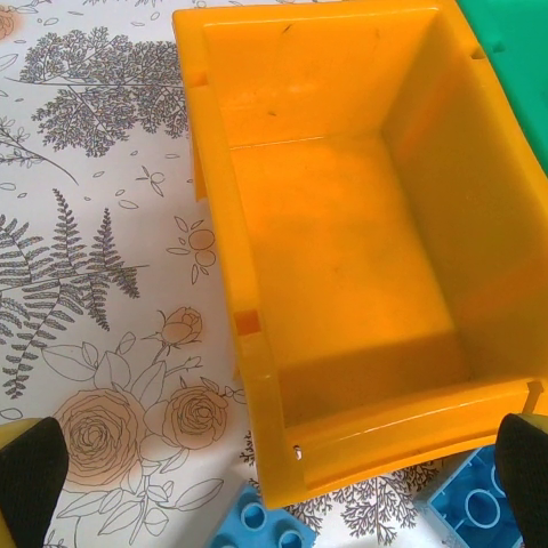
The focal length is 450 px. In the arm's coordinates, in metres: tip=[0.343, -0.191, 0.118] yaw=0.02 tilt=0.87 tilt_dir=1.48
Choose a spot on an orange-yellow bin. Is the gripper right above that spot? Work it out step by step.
Orange-yellow bin: at (418, 291)
Going straight down, the gripper lands at: (260, 446)
Offset right in the image ≈ 0.083 m
Offset up in the image ≈ 0.073 m
Image right, in the arm's axes = (cos(yaw), sin(yaw)) = (cos(0.02), sin(0.02)) = (1.000, 0.020)
Image up, in the arm's axes = (-sin(yaw), cos(yaw)) = (-0.020, 1.000)
Move = offset right * image right + offset up * image up = 0.083 * (1.000, 0.020) + 0.073 * (-0.020, 1.000) = (0.082, 0.075) m
Goal = tip + move = (0.343, -0.191) + (0.082, 0.075) = (0.425, -0.116) m
Length of the move = sqrt(0.082^2 + 0.075^2) = 0.111 m
Lined up (within 0.02 m)? 0.111 >= 0.02, so no
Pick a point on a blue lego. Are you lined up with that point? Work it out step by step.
Blue lego: at (250, 525)
Going straight down, the gripper lands at: (260, 446)
Offset right in the image ≈ 0.000 m
Offset up in the image ≈ -0.026 m
Image right, in the arm's axes = (cos(yaw), sin(yaw)) = (cos(0.02), sin(0.02)) = (1.000, 0.020)
Image up, in the arm's axes = (-sin(yaw), cos(yaw)) = (-0.020, 1.000)
Move = offset right * image right + offset up * image up = 0.000 * (1.000, 0.020) + (-0.026) * (-0.020, 1.000) = (0.001, -0.026) m
Goal = tip + move = (0.343, -0.191) + (0.001, -0.026) = (0.344, -0.217) m
Length of the move = sqrt(0.001^2 + (-0.026)^2) = 0.026 m
Lined up (within 0.02 m)? 0.026 >= 0.02, so no
